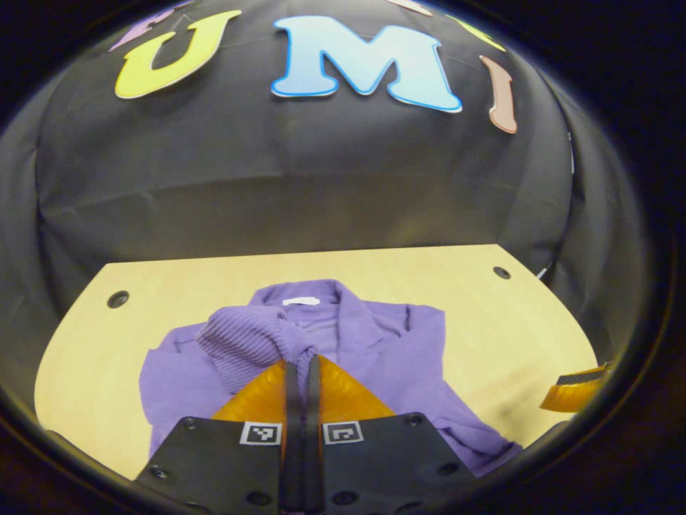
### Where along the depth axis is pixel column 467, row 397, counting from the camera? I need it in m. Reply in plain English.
From the viewpoint of this photo, pixel column 467, row 397 is 0.22 meters away.

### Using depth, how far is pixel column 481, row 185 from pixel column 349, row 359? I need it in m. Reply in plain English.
Between pixel column 481, row 185 and pixel column 349, row 359, the distance is 0.57 meters.

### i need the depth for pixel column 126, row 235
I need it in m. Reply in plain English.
Pixel column 126, row 235 is at a depth of 0.39 meters.

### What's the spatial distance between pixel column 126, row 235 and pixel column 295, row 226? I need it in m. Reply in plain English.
Measured in 3D, the distance from pixel column 126, row 235 to pixel column 295, row 226 is 0.46 meters.

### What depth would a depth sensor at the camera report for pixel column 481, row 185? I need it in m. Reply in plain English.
The range from the camera to pixel column 481, row 185 is 0.50 meters.

